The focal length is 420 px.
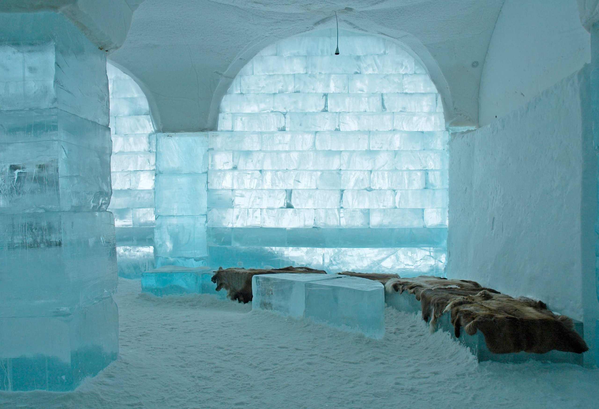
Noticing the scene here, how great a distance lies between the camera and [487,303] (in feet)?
8.93

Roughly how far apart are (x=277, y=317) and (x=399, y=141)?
2910 millimetres

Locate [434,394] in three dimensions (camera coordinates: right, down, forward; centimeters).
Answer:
(64, 91, 200)

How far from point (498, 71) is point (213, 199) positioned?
343 cm

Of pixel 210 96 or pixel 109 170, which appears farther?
pixel 210 96

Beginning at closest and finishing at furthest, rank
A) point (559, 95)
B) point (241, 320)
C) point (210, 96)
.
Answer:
1. point (559, 95)
2. point (241, 320)
3. point (210, 96)

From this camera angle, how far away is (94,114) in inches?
85.6

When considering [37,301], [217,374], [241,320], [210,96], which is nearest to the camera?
[37,301]

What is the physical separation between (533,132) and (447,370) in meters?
1.82

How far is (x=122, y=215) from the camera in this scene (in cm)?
563

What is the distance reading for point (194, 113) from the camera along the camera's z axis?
4973 mm

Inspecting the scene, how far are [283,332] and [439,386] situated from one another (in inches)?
44.8

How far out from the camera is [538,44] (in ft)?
10.3

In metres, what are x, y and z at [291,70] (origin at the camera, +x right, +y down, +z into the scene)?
(-0.10, -1.66, 5.19)

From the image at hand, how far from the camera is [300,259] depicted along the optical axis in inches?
207

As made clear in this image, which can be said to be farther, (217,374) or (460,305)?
(460,305)

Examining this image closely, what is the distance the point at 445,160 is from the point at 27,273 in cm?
452

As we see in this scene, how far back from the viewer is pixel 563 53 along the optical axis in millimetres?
2768

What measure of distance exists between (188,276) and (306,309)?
186 centimetres

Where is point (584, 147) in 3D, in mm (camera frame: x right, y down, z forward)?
(1609, -320, 2375)

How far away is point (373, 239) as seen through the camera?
17.0 feet

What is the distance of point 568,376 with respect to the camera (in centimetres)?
219

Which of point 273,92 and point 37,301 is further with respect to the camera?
point 273,92
